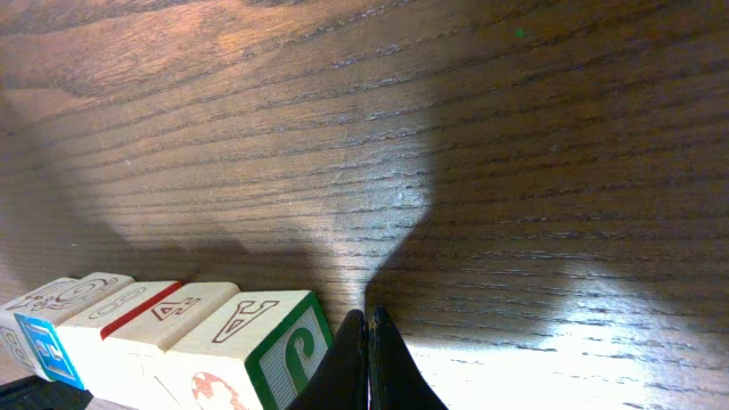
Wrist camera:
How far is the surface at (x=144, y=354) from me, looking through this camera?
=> 98 mm
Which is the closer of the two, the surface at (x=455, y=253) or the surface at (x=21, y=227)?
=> The surface at (x=455, y=253)
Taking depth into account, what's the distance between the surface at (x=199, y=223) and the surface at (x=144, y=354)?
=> 39 mm
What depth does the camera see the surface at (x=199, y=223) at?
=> 116 mm
